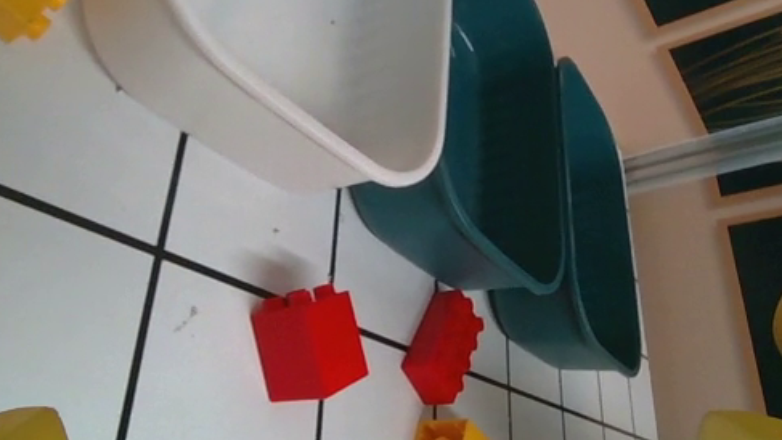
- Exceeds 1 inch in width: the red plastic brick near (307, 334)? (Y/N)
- Y.
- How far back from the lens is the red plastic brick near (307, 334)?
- 10.1 inches.
